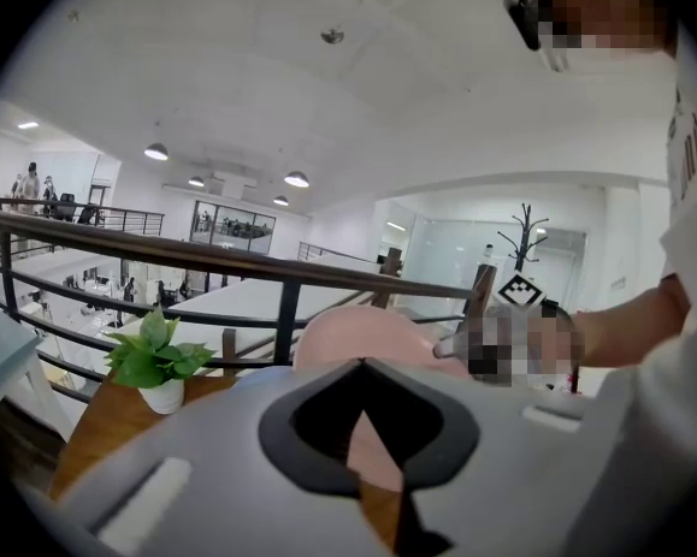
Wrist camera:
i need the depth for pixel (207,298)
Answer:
roughly 65.9 in
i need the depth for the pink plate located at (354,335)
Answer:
roughly 9.4 in
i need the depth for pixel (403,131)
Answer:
roughly 90.0 in
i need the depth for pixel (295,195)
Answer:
roughly 228.1 in
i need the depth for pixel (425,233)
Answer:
roughly 163.5 in
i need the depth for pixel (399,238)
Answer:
roughly 166.5 in
